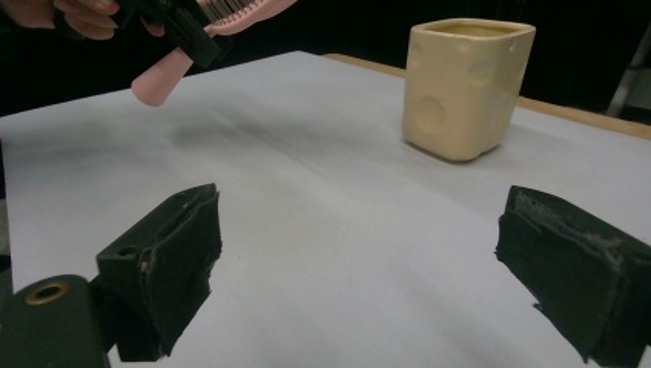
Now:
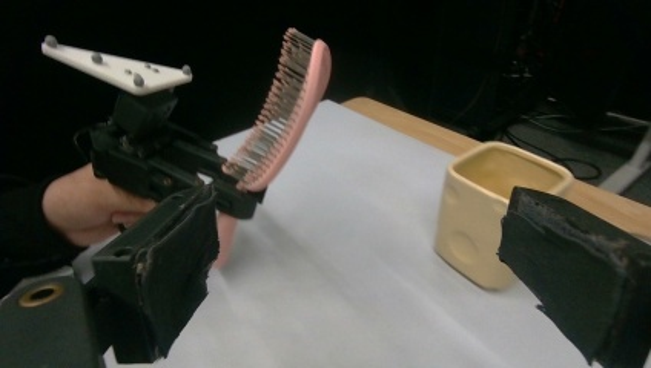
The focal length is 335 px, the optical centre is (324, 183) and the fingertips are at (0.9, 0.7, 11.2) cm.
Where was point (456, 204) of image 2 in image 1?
[421, 65]
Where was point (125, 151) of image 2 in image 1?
out of view
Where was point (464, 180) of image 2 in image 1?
[429, 32]
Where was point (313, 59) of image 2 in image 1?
out of view
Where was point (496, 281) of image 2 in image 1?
[465, 148]
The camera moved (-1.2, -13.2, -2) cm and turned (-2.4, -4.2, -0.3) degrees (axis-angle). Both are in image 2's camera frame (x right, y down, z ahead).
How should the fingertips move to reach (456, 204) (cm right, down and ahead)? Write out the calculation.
In image 1: (421, 65)
Lens distortion: small
Corrected for the turn = (421, 65) rotated by (2.4, 4.2, 0.3) degrees = (451, 46)
Shift in y = 46 - 204 = -158 px
Pixels from centre = 46 - 183 = -137 px
Depth = (focal length * move down - pixels from centre * move ahead) / shift = (335 * (-13.2) - (-137) * (-2)) / (-158) = (-4422 - 274) / (-158) = -4696 / (-158) = 29.7 cm
Right of the camera = (x - centre x) * depth / focal length = (456 - 324) * 29.7 / 335 = 11.7 cm
Down from the camera = (y - centre y) * depth / focal length = (204 - 183) * 29.7 / 335 = 1.9 cm
Offset = (right, down, depth) - fingertips = (11.7, 1.9, 29.7) - (0.9, 0.7, 11.2) = (10.8, 1.2, 18.5) cm
Between the fingers? no
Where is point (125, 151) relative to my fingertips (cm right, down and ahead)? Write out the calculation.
In image 1: out of view, so can't triangulate
Estimated depth: about 24.5 cm
Right of the camera: about -14.7 cm
Down from the camera: about -2.4 cm
Offset = (right, down, depth) - fingertips = (-14.7, -2.4, 24.5) - (0.9, 0.7, 11.2) = (-15.6, -3.1, 13.3) cm
Between the fingers? no
